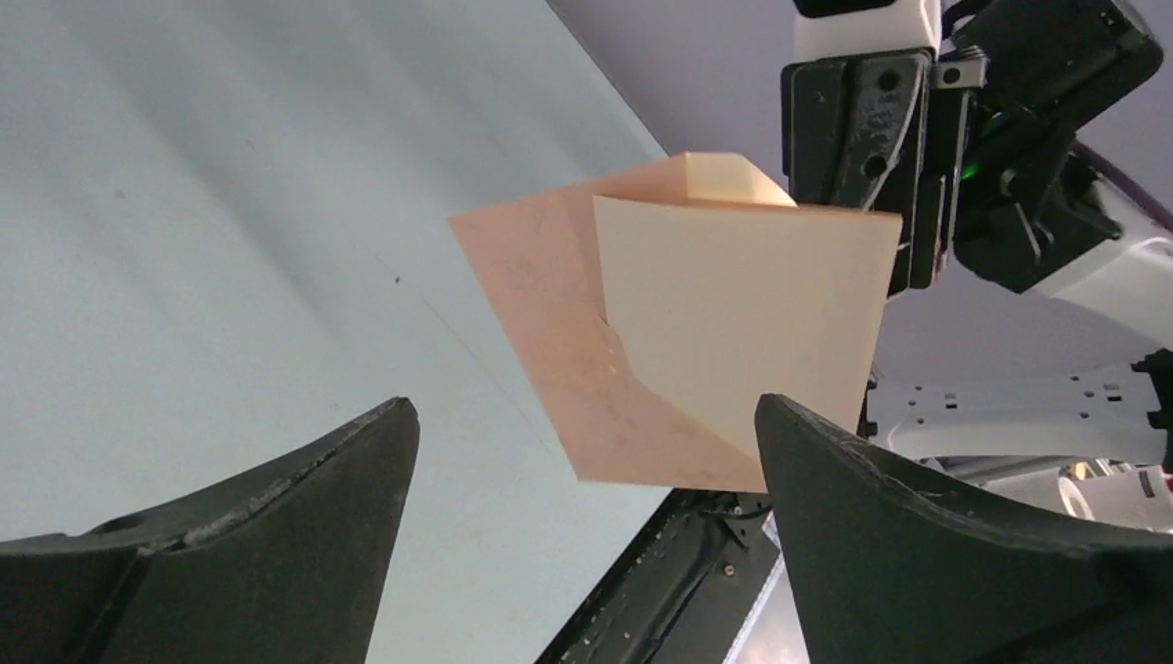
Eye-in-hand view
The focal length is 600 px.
Width across the envelope, please. In cm, please. 15.5 cm
Distance of the envelope from the lens (cm)? 22.7 cm
